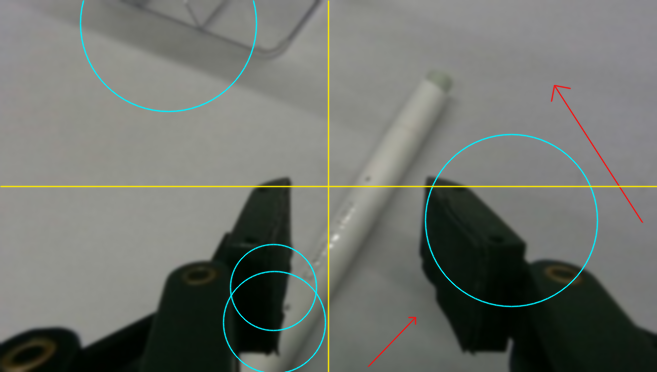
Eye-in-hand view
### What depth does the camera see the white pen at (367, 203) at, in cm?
13.4 cm.

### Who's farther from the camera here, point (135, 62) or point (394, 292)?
It's point (135, 62).

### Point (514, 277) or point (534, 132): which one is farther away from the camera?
Point (534, 132) lies farther out.

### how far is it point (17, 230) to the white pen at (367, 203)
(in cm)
13.8 cm or so.

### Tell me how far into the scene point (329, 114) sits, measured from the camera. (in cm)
15.6 cm or so.

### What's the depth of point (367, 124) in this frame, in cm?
15.2 cm from the camera.

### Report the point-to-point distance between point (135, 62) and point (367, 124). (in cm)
approx 11.4 cm

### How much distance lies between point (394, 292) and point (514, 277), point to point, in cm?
About 6.1 cm apart.

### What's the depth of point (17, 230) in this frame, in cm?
I'd say 15.2 cm.

